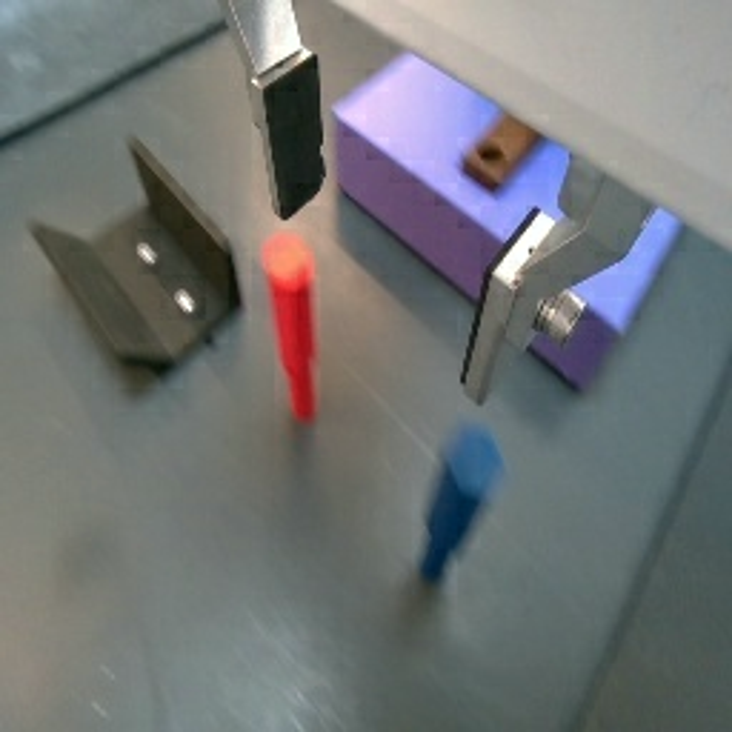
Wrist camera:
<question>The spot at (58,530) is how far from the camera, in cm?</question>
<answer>25.1</answer>
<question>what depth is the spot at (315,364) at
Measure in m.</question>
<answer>0.304</answer>
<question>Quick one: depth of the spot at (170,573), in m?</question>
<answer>0.243</answer>
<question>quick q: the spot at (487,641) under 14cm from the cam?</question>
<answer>No</answer>
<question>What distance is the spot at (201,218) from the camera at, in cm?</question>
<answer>29.3</answer>
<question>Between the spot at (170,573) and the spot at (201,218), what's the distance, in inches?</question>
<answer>6.5</answer>
